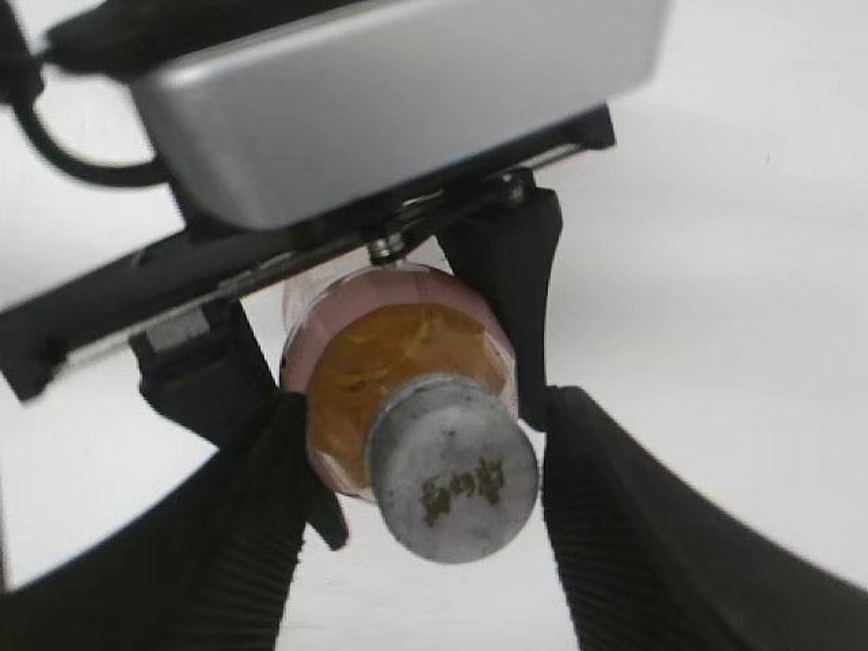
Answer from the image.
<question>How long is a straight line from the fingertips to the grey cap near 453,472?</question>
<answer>around 0.4in</answer>
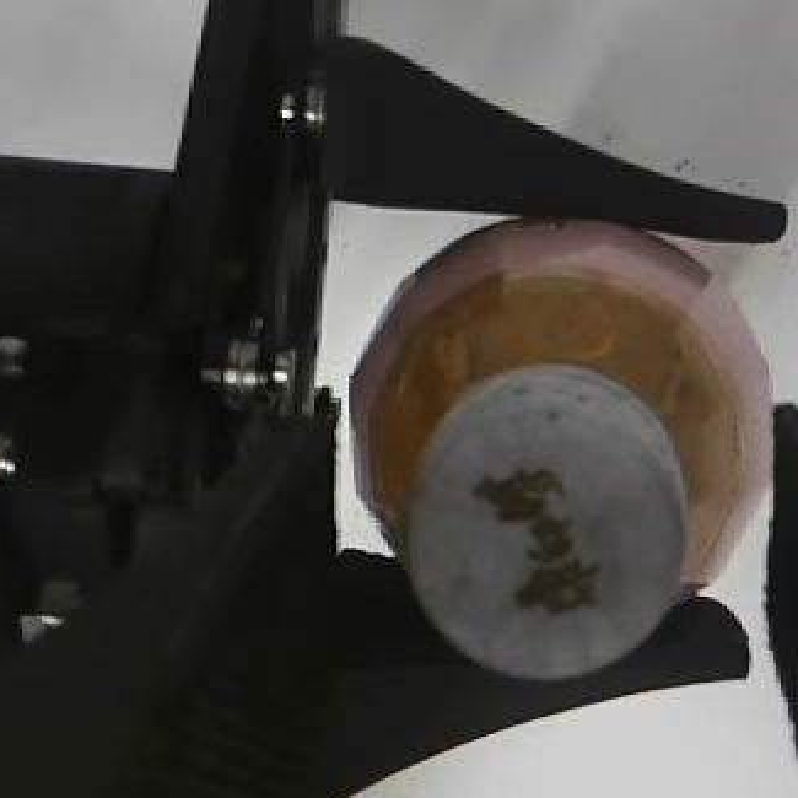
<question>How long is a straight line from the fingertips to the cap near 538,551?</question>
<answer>around 0.2in</answer>
